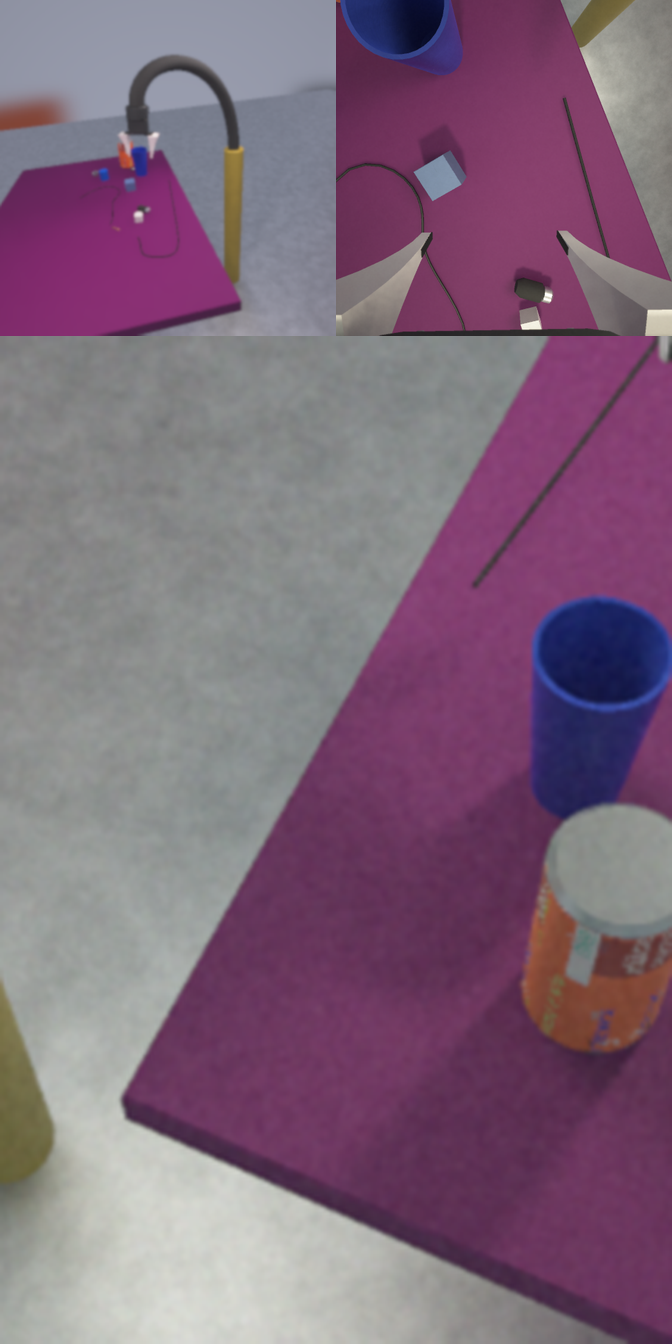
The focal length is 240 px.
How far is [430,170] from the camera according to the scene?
0.791ft

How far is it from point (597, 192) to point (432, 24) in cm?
24.8

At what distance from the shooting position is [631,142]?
1.05 meters

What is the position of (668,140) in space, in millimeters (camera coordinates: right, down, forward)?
(691, -116, 1047)

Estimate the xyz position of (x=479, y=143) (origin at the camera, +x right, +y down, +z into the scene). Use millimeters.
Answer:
(-28, -27, 272)

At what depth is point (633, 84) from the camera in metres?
1.00

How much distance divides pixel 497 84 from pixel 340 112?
0.18m

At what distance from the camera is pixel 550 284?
30.5 cm

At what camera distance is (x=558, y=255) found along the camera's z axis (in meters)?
0.30

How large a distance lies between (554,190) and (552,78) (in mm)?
122

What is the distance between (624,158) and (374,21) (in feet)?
3.54

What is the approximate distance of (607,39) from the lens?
38.24 inches

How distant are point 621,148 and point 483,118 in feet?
3.09

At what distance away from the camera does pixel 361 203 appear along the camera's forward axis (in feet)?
0.93

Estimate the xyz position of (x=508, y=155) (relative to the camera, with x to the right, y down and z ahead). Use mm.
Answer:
(5, -14, 274)

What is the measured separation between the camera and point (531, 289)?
284 millimetres

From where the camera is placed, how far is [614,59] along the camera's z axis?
0.98 meters

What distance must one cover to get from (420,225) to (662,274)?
299mm
